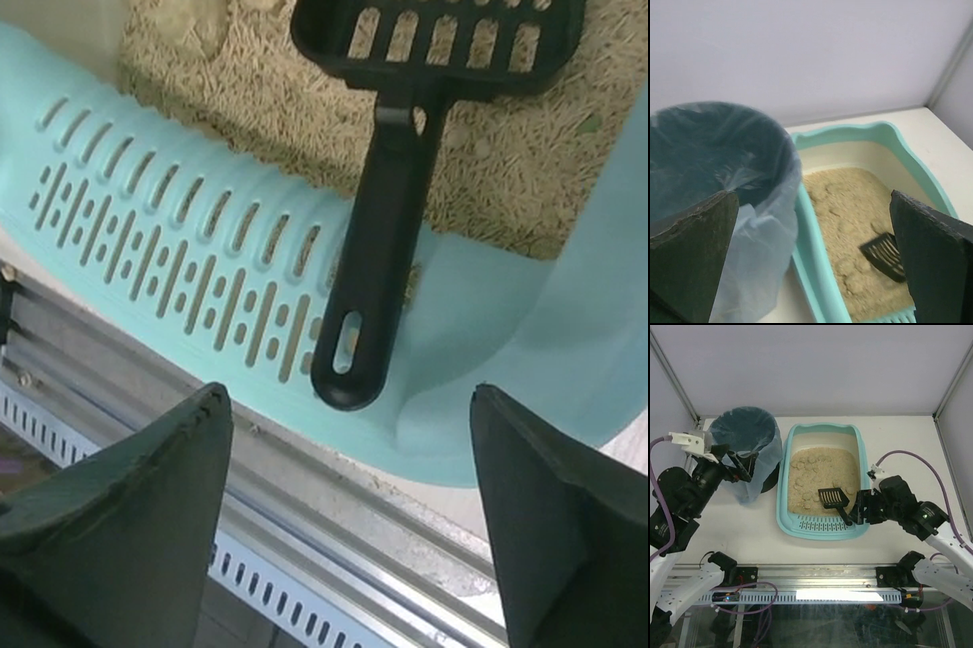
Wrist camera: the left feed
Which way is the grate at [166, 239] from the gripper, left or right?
The lateral correction needed for the grate at [166, 239] is to the left.

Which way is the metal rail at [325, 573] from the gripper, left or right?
The lateral correction needed for the metal rail at [325, 573] is to the left.

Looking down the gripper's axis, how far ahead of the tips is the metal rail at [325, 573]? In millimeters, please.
The axial distance from the jaws to the metal rail at [325, 573] is 32 millimeters.

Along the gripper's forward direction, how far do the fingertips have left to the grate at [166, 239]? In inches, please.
The along-axis distance from the fingertips to the grate at [166, 239] works out to 3.5 inches.

